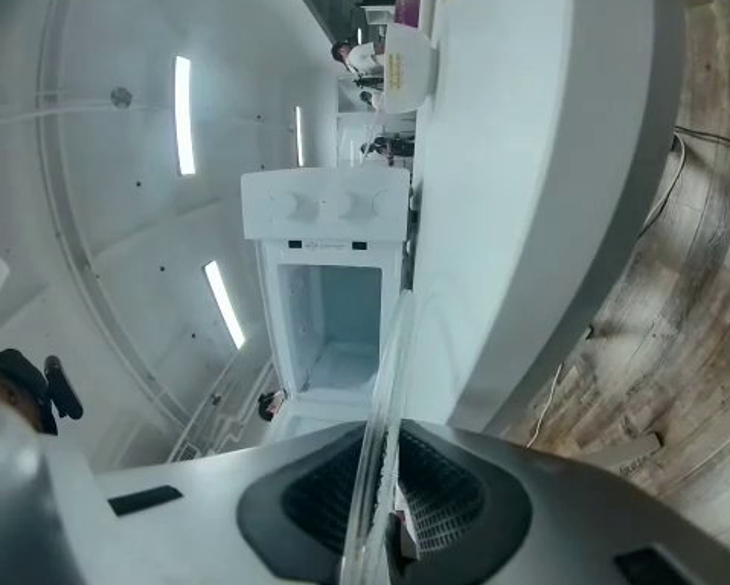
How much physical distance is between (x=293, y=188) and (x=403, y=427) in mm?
309

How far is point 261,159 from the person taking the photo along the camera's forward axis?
3.913 m

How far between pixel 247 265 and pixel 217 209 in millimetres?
1126

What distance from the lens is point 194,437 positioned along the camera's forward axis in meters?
2.275

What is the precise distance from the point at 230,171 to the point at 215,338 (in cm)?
262.1

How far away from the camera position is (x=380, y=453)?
0.288 ft

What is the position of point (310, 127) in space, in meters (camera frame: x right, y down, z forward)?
(-1.194, -3.422, 4.263)

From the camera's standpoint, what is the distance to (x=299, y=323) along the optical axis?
1.741 feet

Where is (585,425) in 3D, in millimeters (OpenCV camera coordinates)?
(825, 495, 549)

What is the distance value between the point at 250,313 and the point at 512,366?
177.64 inches

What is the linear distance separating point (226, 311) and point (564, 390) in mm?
3305

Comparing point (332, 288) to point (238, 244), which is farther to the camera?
point (238, 244)

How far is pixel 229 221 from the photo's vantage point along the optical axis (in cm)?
345.6

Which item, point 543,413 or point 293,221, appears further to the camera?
point 543,413

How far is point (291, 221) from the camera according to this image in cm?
31.5

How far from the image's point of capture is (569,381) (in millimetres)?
697

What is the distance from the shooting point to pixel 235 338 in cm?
291.4

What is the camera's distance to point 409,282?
1.233ft

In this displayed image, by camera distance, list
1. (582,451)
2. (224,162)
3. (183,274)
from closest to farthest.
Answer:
1. (582,451)
2. (183,274)
3. (224,162)

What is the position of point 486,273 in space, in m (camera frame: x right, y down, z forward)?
(0.039, -0.007, 0.068)

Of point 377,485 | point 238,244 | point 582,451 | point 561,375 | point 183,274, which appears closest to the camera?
point 377,485

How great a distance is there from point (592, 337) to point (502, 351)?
0.983 meters

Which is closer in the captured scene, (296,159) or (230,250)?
(230,250)
